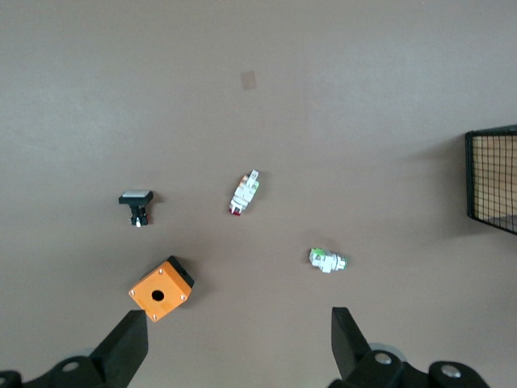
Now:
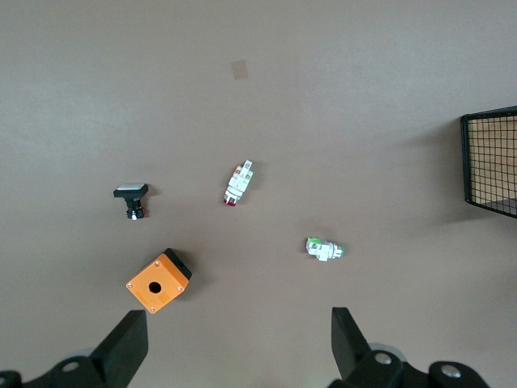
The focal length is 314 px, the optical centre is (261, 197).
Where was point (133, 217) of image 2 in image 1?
[137, 224]
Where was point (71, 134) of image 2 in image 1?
[77, 139]
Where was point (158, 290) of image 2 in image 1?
[161, 298]
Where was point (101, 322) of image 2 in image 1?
[101, 327]
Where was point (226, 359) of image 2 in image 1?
[226, 367]
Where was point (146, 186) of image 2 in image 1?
[151, 193]
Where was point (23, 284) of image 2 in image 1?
[24, 288]
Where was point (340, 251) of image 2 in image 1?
[343, 263]
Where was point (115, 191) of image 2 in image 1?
[120, 198]
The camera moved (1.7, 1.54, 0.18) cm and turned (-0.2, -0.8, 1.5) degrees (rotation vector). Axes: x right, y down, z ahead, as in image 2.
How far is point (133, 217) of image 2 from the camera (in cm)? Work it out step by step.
In image 1: (137, 224)
Lens distortion: small
With the camera's turn undone = (137, 224) rotated by (0.2, 0.8, -1.5) degrees = (143, 226)
Disparity in x = 143 - 133 = 10 px
Pixels from centre = 143 - 261 = -118 px
Depth = (focal length * move right - pixels from centre * move ahead) / disparity = (314 * 1.7 - (-118) * 0.18) / 10 = (533.8 - (-21.24)) / 10 = 555.04 / 10 = 55.5 cm
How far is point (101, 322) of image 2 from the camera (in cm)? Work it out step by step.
In image 1: (101, 327)
Lens distortion: small
With the camera's turn undone = (101, 327) rotated by (0.2, 0.8, -1.5) degrees = (110, 329)
Disparity in x = 110 - 101 = 9 px, too small to triangulate
Depth by eye ~ 61.8 cm
